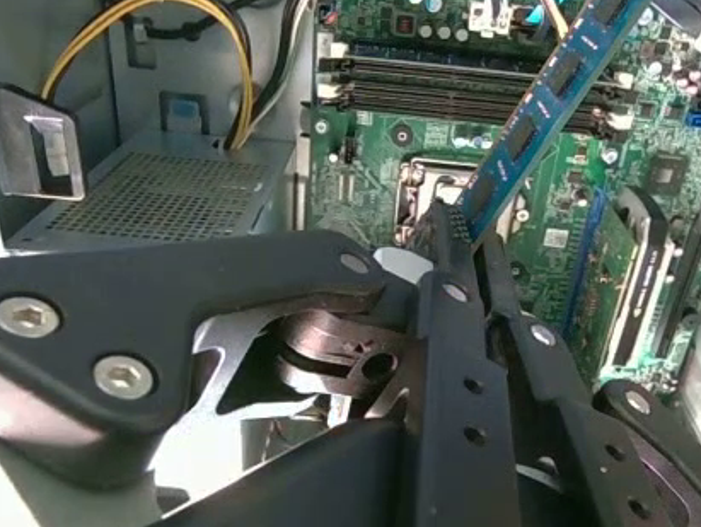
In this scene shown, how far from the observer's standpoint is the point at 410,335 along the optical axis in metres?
0.12

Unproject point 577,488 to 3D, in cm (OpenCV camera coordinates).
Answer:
(3.0, 3.0, 8.6)

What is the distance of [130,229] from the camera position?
0.905ft

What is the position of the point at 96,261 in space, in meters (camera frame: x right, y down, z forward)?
(-0.033, 0.000, 0.091)

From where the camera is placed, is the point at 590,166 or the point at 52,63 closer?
the point at 52,63

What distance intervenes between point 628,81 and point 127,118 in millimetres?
265

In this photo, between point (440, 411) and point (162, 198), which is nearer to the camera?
point (440, 411)

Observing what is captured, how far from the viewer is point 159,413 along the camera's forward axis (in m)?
0.07

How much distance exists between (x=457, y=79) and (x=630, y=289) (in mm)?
135

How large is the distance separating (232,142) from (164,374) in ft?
0.96

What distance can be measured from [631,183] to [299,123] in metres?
0.19

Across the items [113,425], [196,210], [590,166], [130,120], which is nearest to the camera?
[113,425]

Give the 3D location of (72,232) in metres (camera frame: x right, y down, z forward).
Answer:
(-0.106, -0.012, 0.270)

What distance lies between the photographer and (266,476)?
0.254ft

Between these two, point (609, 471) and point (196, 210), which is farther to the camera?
point (196, 210)

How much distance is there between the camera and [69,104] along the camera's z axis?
323 mm

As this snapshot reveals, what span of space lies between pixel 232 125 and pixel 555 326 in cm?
22.4

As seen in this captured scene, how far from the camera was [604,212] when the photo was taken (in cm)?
35.5

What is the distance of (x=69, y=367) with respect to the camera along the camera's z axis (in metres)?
0.07

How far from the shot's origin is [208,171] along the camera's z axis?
0.34m

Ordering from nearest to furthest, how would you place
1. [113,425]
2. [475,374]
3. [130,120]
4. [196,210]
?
[113,425] → [475,374] → [196,210] → [130,120]

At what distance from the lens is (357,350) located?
4.77 inches
